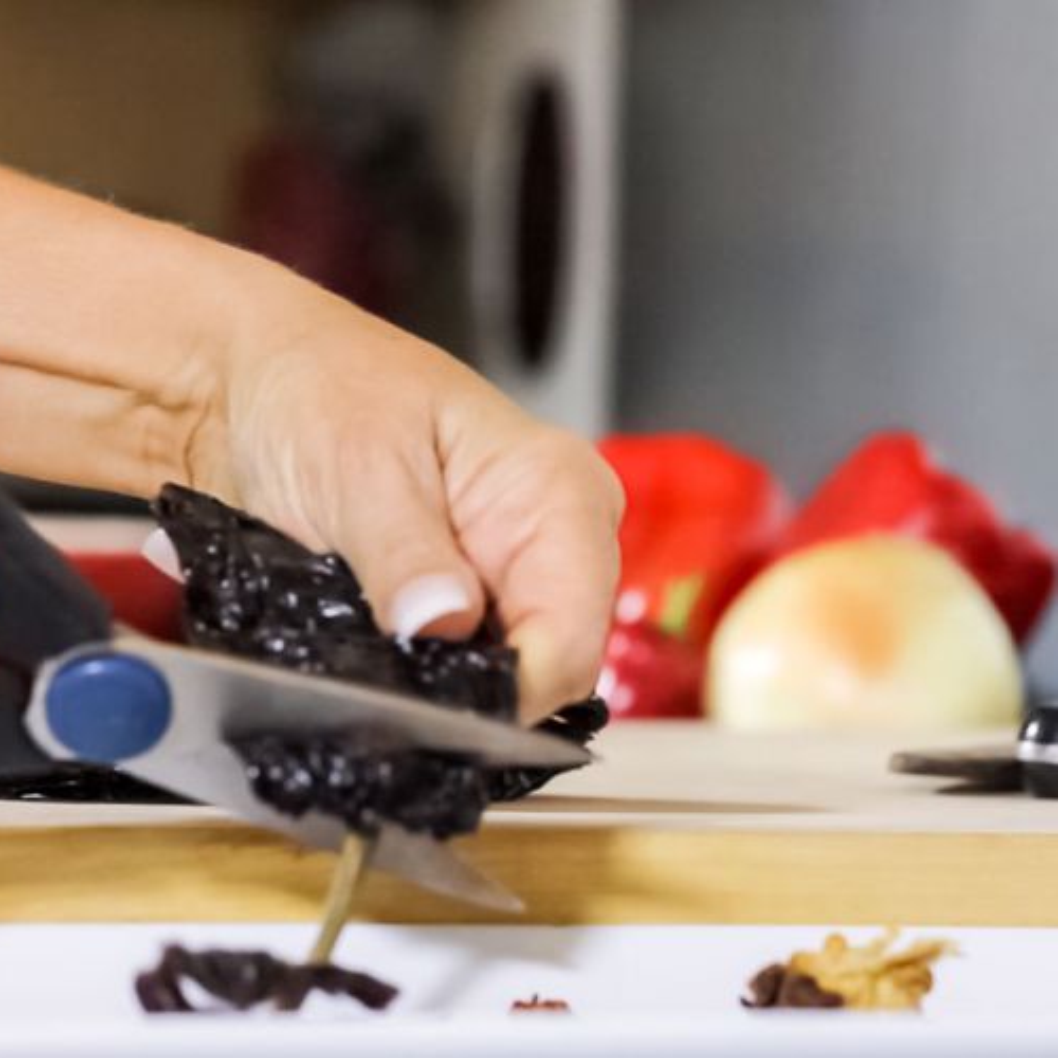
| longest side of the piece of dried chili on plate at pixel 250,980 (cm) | 4.6 |
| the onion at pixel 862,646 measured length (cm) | 8.4 |
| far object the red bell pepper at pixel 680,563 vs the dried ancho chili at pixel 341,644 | red bell pepper |
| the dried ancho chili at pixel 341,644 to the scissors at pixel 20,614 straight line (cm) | 7.0 |
